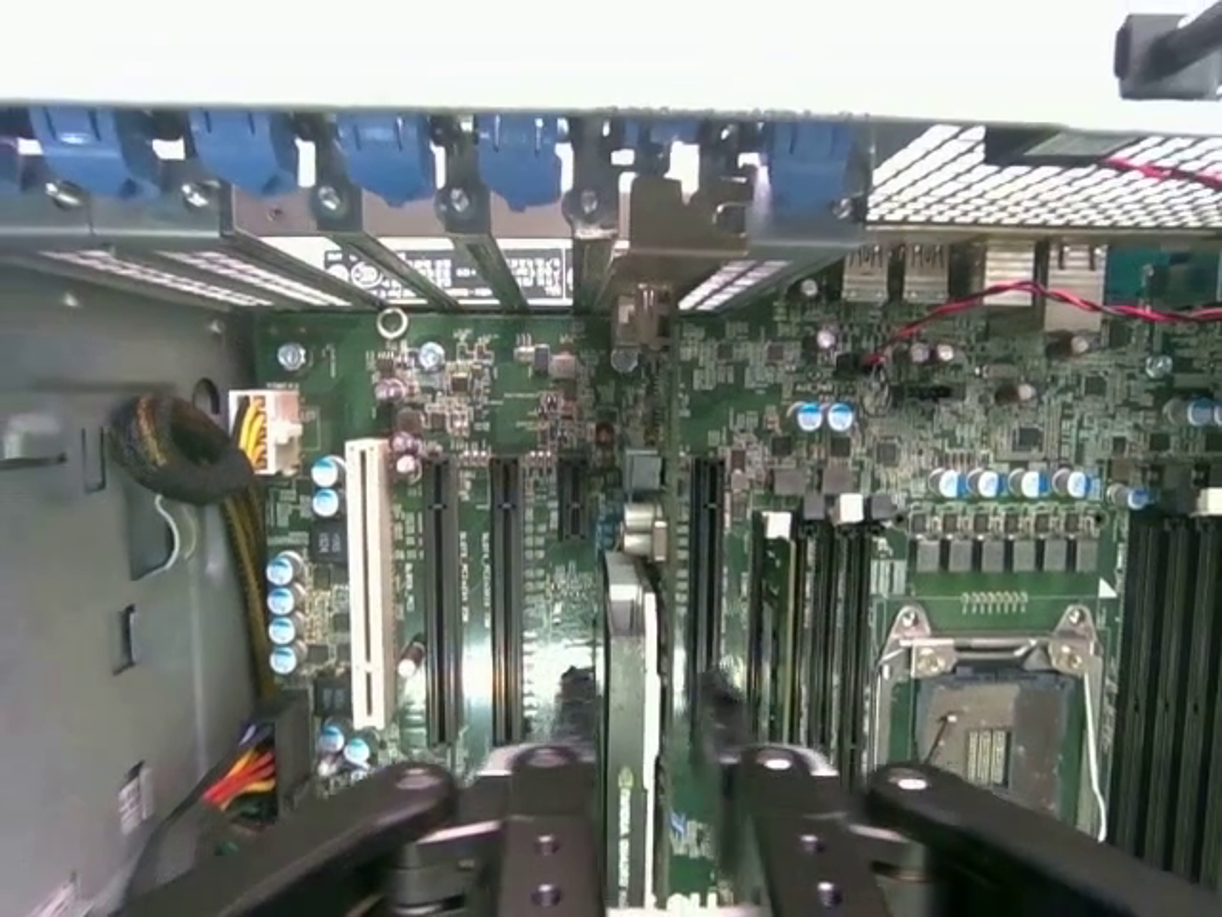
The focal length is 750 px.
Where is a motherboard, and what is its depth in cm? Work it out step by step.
Position in the image: (846, 495)
Opposite edges: (270, 631), (1130, 535)
Span in pixels = √((1130 − 270)² + (631 − 535)²) = 865 px
True span ≈ 27.2 cm
Depth = focal length × true span / span in pixels = 750 × 27.2 / 865 = 23.6 cm
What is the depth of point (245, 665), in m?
0.23
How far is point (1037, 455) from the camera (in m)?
0.24
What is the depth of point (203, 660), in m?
0.21
